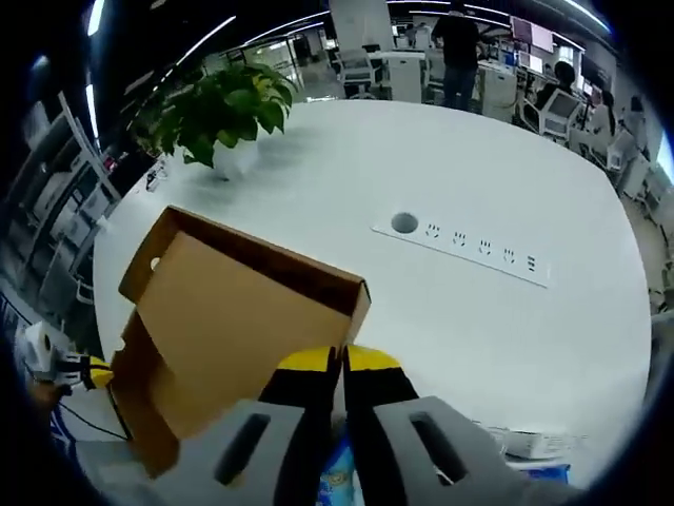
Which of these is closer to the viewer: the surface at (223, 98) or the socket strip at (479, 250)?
socket strip at (479, 250)

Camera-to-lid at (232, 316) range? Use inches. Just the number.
6.8

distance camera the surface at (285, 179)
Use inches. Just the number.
18.2

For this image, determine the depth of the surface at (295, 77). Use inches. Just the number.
154.7

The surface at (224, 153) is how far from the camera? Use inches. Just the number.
17.8

